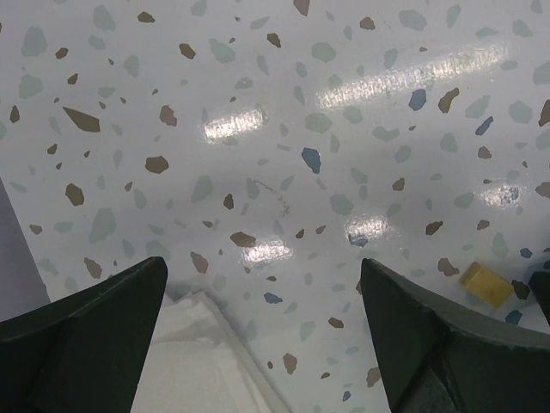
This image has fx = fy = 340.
Could you estimate how far the white cloth at pixel [199, 370] is from the fingertips of the gripper, in cm? Format: JSON
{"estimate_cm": 16.9}

